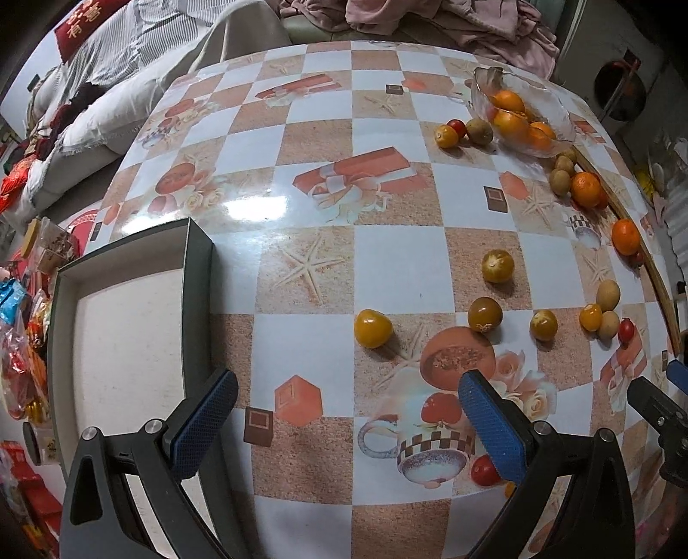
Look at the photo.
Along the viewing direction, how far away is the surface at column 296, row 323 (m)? 0.167m
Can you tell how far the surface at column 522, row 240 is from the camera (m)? 0.176m
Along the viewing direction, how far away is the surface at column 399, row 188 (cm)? 19.2cm
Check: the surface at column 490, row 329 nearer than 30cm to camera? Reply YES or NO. YES
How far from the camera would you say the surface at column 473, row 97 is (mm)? 193mm
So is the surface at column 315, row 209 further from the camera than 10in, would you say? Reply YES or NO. NO
